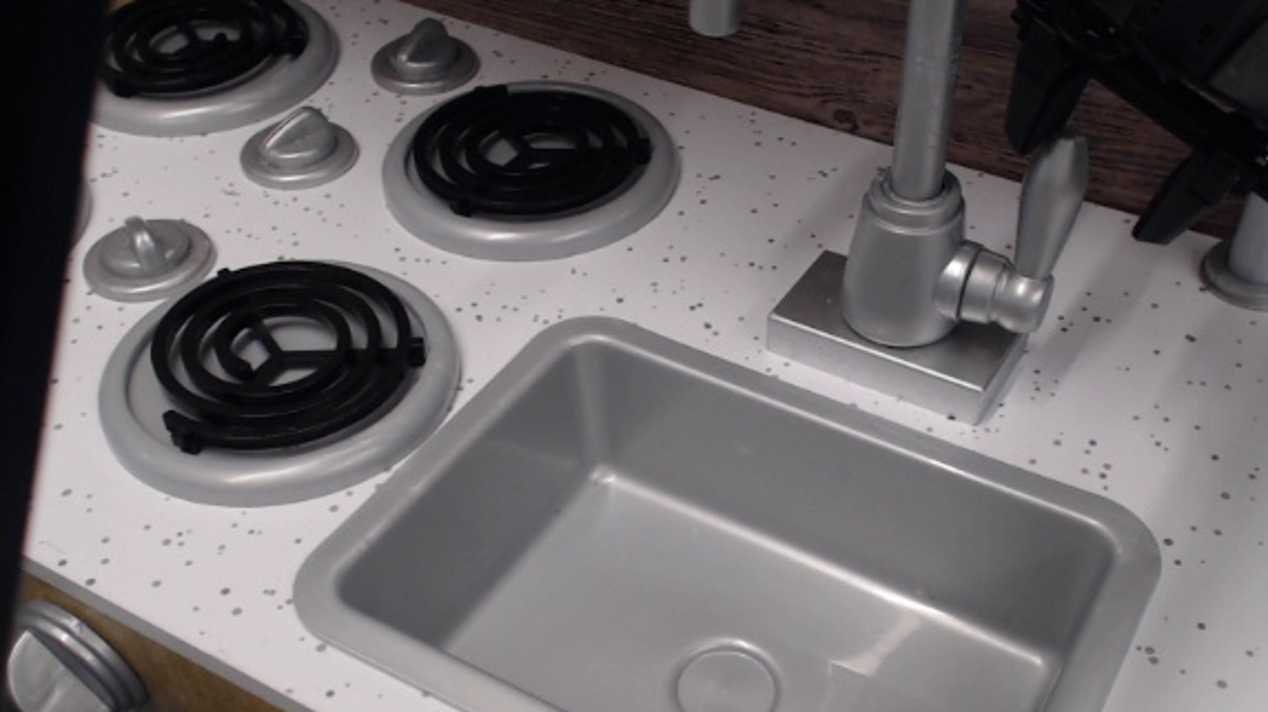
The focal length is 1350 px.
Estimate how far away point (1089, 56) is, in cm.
42.5
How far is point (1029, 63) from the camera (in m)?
0.43
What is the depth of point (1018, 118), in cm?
45.2
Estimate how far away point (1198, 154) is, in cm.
40.8
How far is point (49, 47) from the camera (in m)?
0.13
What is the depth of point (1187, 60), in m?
0.39
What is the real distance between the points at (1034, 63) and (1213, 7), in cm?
6.5
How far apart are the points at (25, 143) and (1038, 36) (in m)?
0.35
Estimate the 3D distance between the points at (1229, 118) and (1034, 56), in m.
0.06
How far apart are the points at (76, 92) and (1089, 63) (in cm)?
35.8
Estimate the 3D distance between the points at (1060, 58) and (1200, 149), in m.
0.05
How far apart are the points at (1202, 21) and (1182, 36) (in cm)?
0.9
